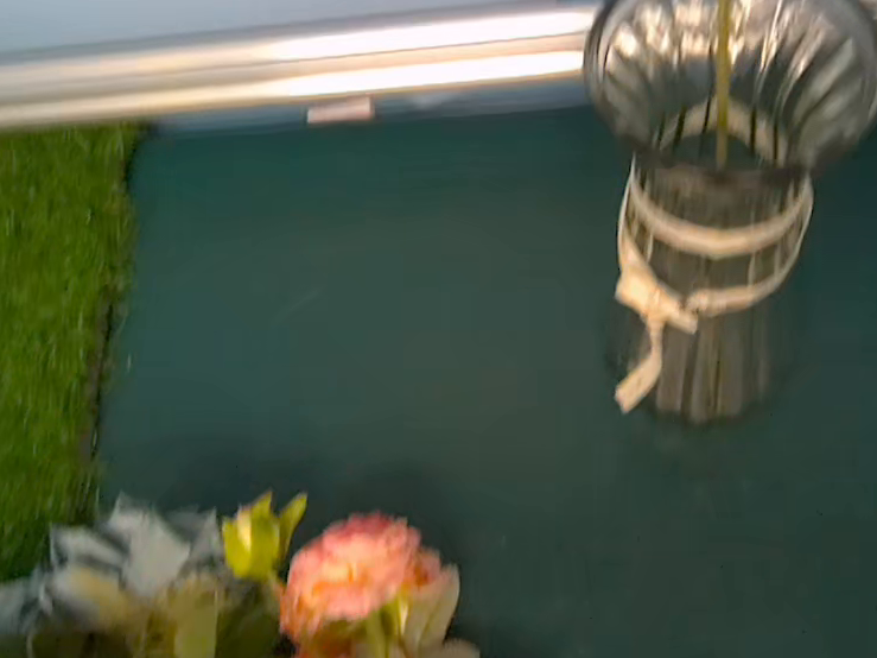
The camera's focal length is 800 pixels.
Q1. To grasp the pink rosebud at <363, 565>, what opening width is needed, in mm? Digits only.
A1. 41

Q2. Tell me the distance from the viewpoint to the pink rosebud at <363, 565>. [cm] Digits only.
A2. 36.0

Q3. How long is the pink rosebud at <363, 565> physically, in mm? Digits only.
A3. 67

